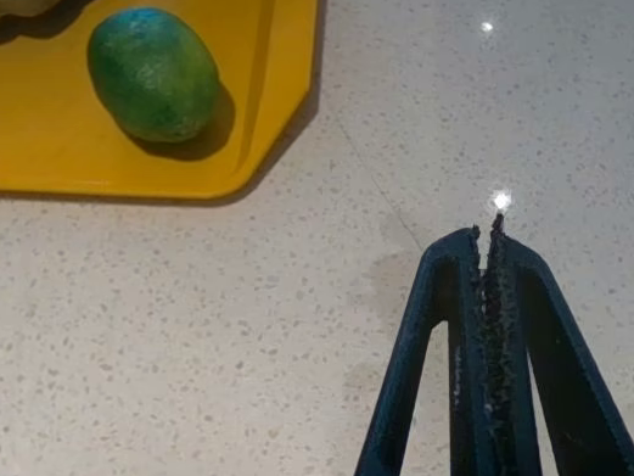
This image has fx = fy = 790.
Which is at a greater distance from the camera, point 168,289 or point 370,89? Reply in plain English.
=> Point 370,89.
I need the actual distance from point 605,334 to point 370,89, not the on-screen one. A rough figure will do. Reply in plain English.
=> That's roughly 19 centimetres.
Does point 364,172 lie farther from the camera than point 5,446? Write 1 for yes and 0 for no.
=> 1
Is point 605,334 set back farther from the camera than point 286,119? Write 1 for yes and 0 for no.
=> 0
Is it more than 60 centimetres from the camera to point 172,392? Write 1 for yes and 0 for no.
=> 0
